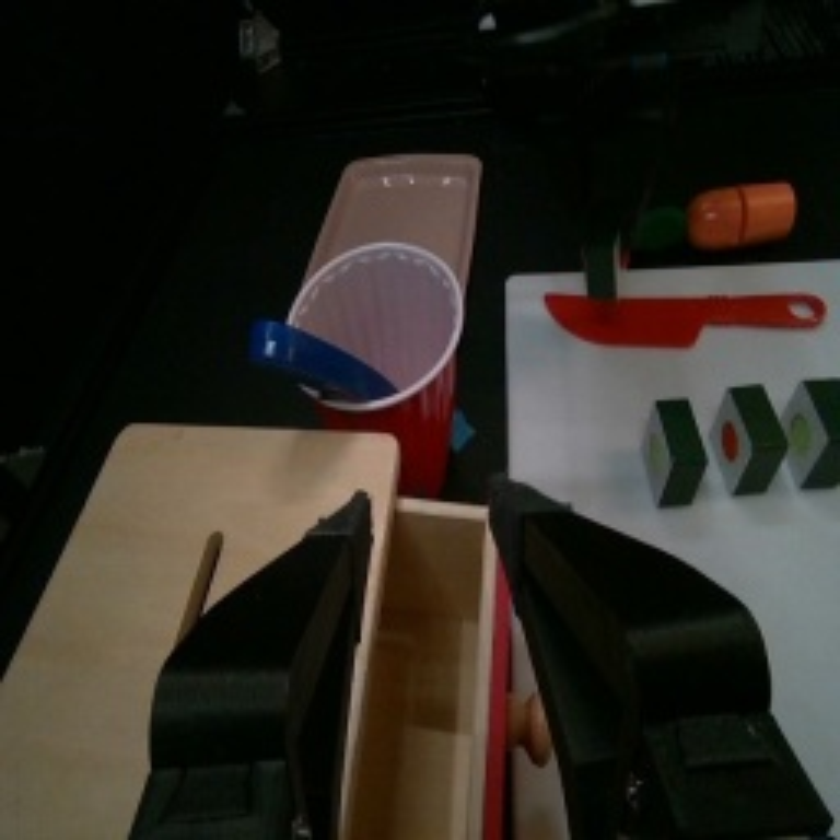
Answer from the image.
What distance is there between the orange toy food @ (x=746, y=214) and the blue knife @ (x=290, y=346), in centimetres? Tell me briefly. Around 36.2 centimetres, point to point.
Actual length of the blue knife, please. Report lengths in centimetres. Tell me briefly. Estimated 6.5 centimetres.
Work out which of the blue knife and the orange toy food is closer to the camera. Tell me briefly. The blue knife is nearer.
